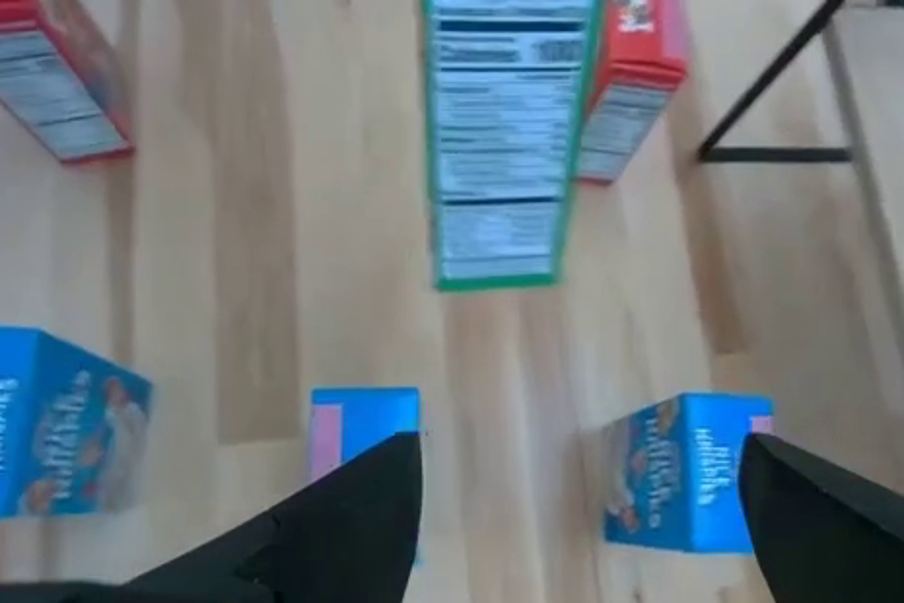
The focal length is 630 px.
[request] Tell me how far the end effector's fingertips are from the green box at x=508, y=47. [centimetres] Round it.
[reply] 10 centimetres.
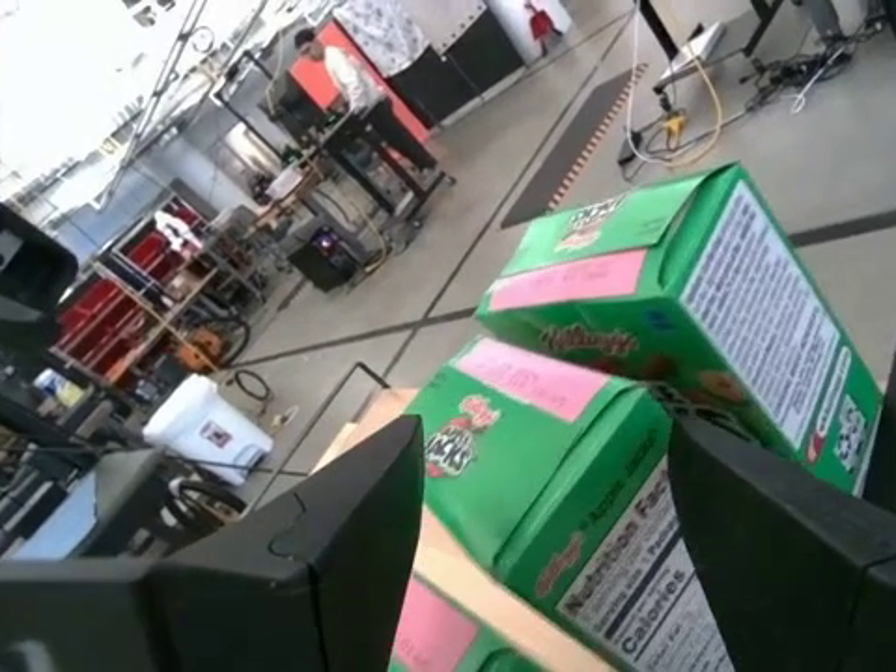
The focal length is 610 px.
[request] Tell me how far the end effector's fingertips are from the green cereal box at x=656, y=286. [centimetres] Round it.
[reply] 4 centimetres.
